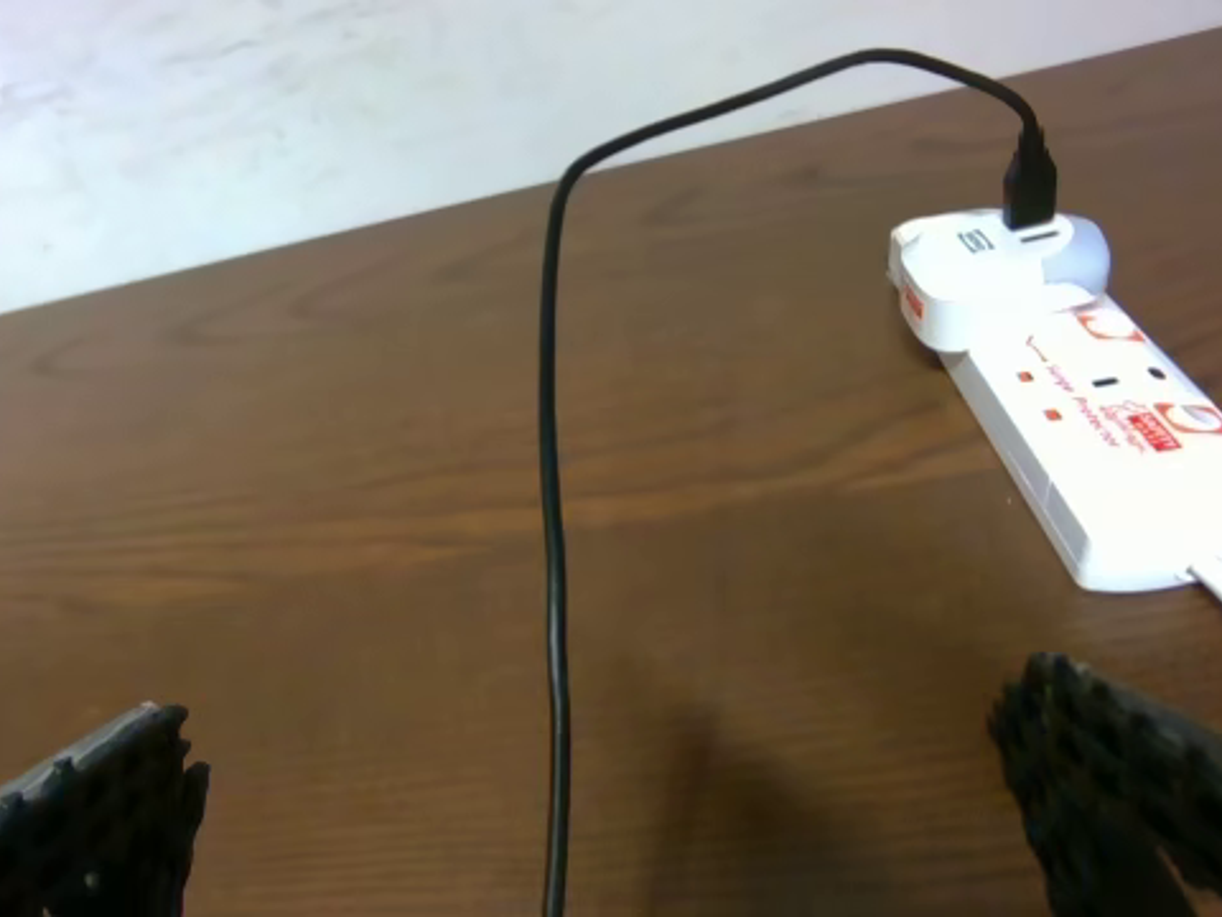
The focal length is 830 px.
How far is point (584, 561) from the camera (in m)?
0.32
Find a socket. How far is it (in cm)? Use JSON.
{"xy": [1083, 421], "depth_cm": 27.5}
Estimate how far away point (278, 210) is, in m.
0.61
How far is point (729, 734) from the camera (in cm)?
25.1
